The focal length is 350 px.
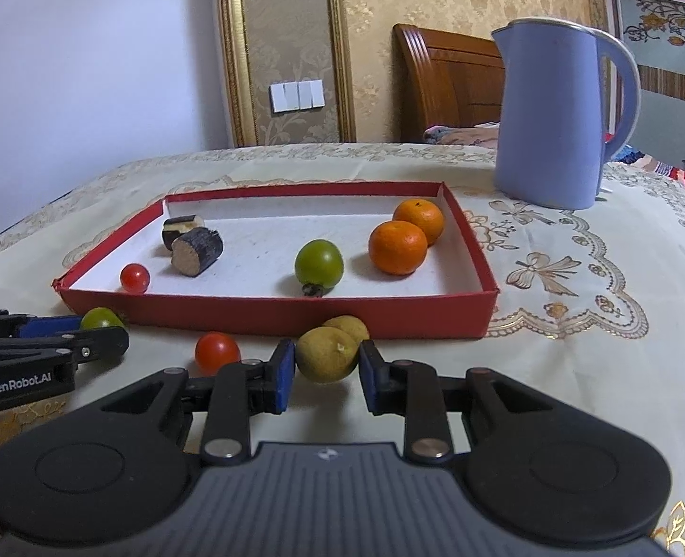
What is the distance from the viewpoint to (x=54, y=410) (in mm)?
151

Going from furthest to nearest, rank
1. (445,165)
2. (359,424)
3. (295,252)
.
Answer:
(445,165)
(295,252)
(359,424)

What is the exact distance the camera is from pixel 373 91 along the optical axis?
3.741ft

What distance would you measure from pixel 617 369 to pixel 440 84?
126.2cm

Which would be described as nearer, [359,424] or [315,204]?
[359,424]

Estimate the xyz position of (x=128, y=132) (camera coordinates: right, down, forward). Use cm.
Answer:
(-64.0, -43.2, 85.4)

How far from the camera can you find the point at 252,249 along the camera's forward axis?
0.311 metres

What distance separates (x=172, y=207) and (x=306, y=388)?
0.974ft

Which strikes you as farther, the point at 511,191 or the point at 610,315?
the point at 511,191

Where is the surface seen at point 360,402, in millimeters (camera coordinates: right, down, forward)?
(9, 61, 168)

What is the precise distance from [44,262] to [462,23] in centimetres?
164.5

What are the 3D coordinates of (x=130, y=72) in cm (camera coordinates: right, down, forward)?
(-62.4, -60.4, 77.5)

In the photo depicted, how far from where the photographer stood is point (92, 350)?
0.154 m

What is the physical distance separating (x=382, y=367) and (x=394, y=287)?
0.143 metres

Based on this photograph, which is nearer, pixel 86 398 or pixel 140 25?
pixel 86 398

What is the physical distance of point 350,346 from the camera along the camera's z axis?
0.141 metres

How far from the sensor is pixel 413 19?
1077 mm

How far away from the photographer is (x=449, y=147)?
62.3cm

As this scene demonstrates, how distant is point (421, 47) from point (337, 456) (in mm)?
1366

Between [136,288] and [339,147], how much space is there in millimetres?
508

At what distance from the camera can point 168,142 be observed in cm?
93.7

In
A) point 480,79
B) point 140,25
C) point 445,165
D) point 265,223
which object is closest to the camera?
point 265,223

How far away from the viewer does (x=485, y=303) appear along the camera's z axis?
18.5cm
